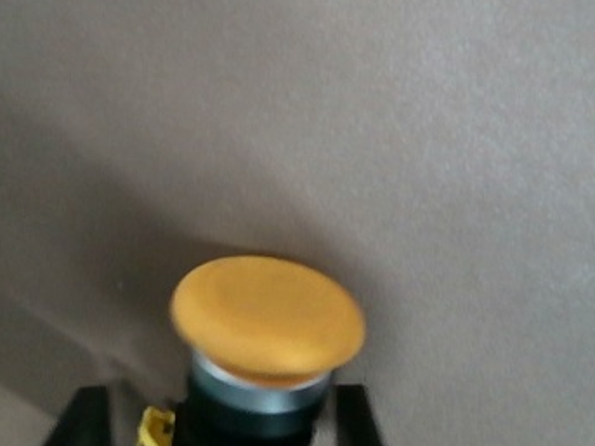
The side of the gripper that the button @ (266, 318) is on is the right.
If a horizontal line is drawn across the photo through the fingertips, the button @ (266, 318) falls above it.
